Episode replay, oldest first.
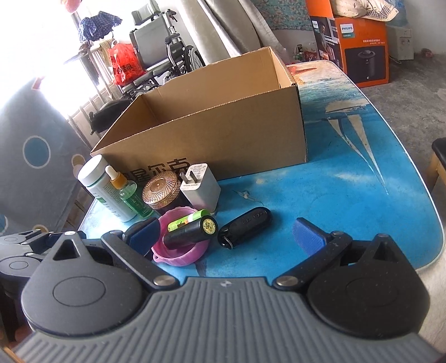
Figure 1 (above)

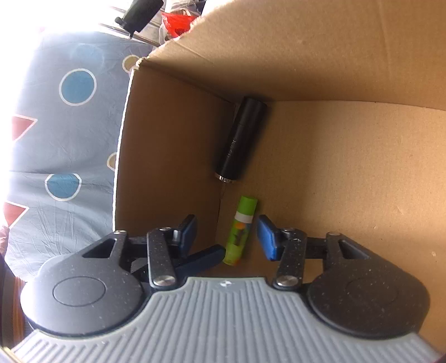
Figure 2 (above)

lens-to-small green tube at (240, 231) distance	7 inches
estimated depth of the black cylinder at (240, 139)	7 inches
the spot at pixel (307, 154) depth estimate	6 inches
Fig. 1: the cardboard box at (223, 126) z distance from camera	9 inches
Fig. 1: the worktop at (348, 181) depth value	9 inches
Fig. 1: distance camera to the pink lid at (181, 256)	9 inches
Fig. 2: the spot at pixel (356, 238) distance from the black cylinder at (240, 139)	5 inches
